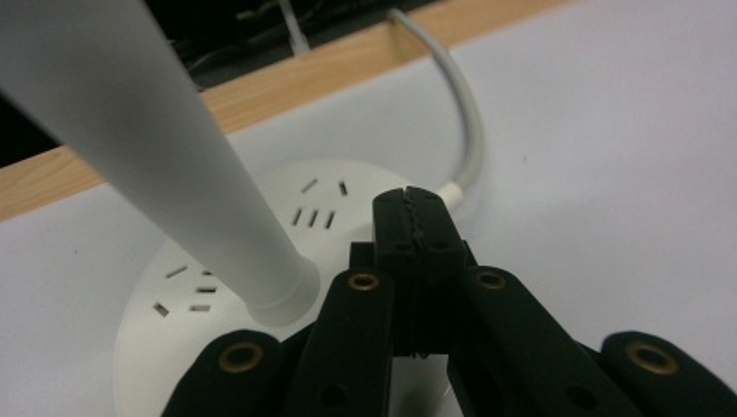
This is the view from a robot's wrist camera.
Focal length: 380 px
(1) Looking at this photo, is the surface at column 237, row 271 or the surface at column 506, row 240 farther from where the picture was taken? Tell me briefly.
Solution: The surface at column 506, row 240 is deeper.
(2) Measure the straight-line distance from the surface at column 579, row 75 to the surface at column 430, row 91. [cm] Tell me briefly.
Solution: Around 7.8 centimeters.
(3) Estimate the distance that separates the surface at column 237, row 271 and the surface at column 506, row 240. [cm] Tell me briefly.
Solution: Around 10.2 centimeters, point to point.
(4) Can you tell how far the surface at column 358, row 139 is from the camera, in cm? Tell me briefly.
Solution: 20.0 centimeters from the camera.
(5) Check if the surface at column 430, row 91 is closer to camera than the surface at column 404, row 205.
Solution: No
